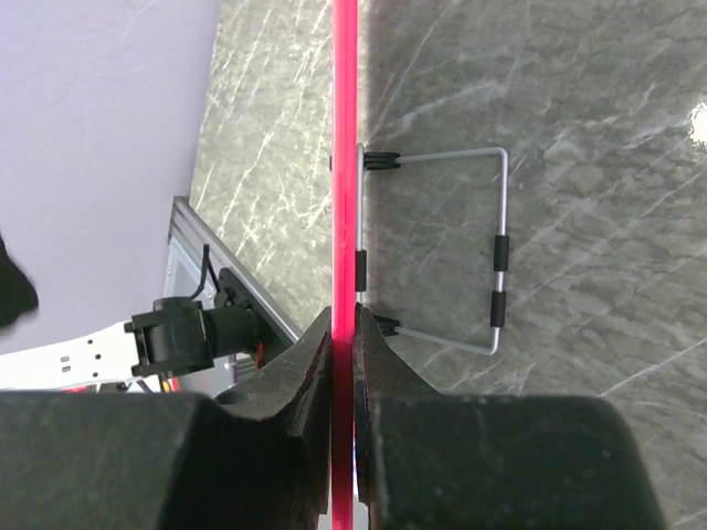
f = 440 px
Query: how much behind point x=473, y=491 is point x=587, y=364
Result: 25.1 cm.
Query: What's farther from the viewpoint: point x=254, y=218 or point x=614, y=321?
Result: Point x=254, y=218.
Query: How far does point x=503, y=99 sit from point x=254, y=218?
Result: 35.5 cm.
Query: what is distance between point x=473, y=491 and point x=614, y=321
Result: 28.1 cm.
